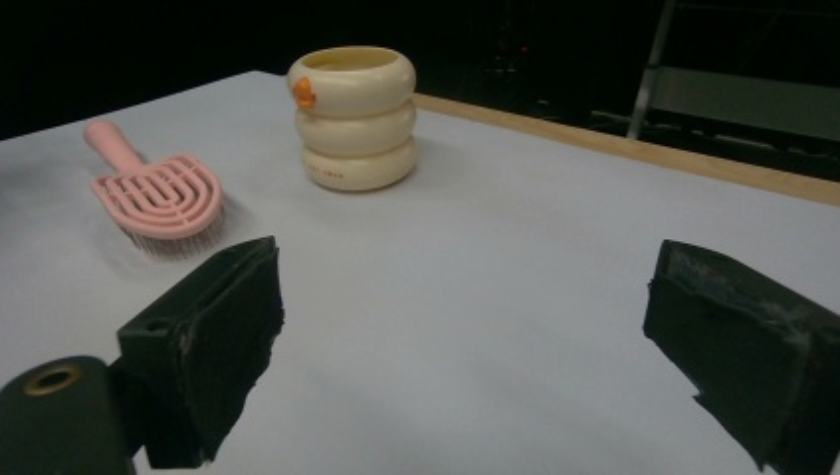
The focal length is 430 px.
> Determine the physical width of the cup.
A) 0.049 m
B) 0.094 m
B
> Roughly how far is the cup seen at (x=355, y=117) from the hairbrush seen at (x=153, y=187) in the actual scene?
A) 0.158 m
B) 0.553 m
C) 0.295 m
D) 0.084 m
A
